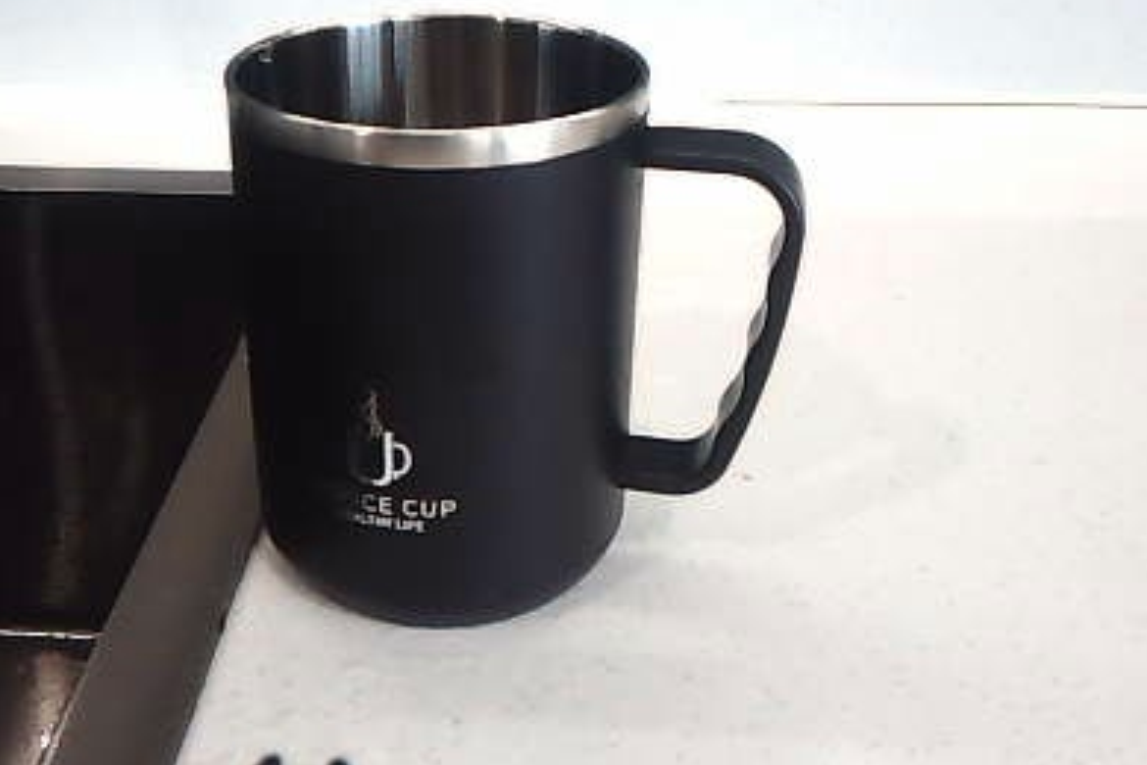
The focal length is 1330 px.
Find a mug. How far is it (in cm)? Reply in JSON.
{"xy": [439, 169], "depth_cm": 22.7}
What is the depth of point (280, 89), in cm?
27.0
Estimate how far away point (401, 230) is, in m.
0.232
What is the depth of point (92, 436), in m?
0.526
